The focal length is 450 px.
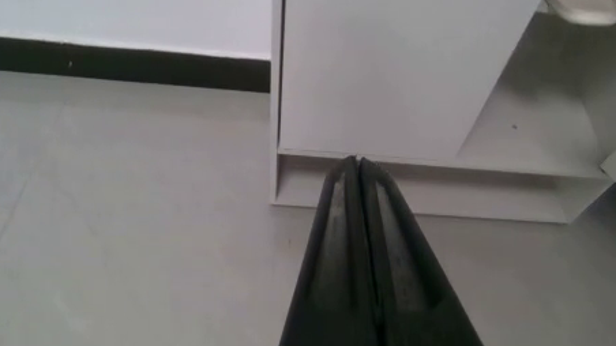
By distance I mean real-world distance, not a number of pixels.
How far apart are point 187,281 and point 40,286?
0.197 m

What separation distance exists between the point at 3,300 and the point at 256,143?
0.434m

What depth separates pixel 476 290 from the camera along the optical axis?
669 millimetres

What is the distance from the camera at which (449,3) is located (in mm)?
444

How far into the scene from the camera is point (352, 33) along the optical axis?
471 mm

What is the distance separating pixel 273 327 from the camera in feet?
1.987

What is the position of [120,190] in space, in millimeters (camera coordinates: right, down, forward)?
(-299, 27, 716)

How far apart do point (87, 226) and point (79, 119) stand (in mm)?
221

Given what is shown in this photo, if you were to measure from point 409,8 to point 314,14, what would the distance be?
0.095 meters

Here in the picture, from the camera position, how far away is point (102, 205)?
27.45 inches

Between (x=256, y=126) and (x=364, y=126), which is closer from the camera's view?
(x=364, y=126)

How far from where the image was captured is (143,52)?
2.644ft

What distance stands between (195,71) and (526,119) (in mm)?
574

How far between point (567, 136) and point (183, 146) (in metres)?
0.621

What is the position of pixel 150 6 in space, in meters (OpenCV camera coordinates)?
(-0.259, -0.274, 0.750)

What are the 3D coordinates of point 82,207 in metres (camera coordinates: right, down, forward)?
(-0.347, 0.054, 0.691)

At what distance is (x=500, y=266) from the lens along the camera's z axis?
0.700 meters

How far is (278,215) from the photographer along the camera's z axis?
71.5 cm

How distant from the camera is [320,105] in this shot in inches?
21.55

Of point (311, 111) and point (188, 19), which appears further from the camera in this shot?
point (188, 19)

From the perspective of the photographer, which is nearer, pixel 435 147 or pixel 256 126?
pixel 435 147
